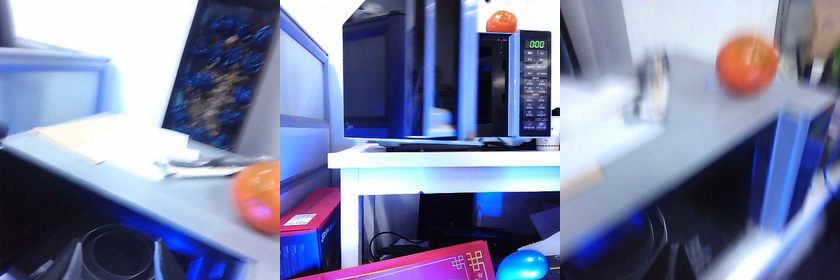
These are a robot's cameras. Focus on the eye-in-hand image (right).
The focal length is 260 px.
The z-distance from the camera to the orange @ 746,63 is 0.300m.
In the camera picture, the vertical way to aim at the orange @ 746,63 is up.
The TCP must translate sideways to align with the orange @ 746,63, by 0.059m to the right.
